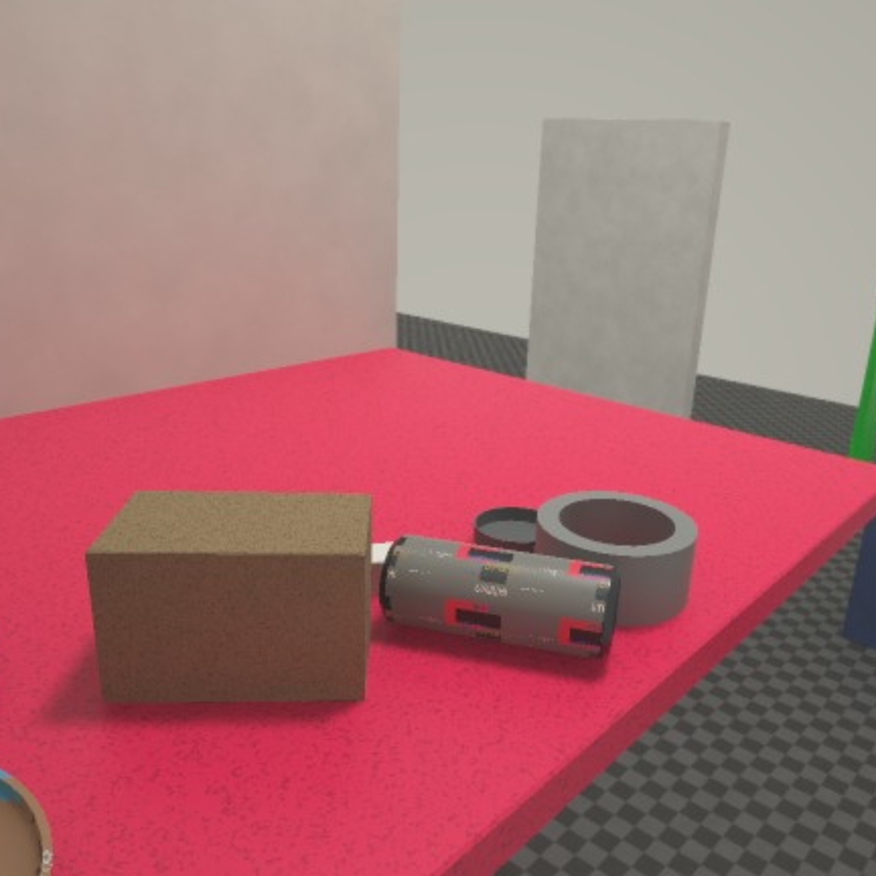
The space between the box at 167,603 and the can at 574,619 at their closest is 5 mm.
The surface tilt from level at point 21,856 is 29°.
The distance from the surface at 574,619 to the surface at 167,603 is 209 mm.
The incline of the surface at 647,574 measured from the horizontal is 90°.
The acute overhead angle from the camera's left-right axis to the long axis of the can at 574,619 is 17°.
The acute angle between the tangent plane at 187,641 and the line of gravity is 0°.
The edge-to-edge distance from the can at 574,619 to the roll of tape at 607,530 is 5 mm.
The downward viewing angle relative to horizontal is 18°.
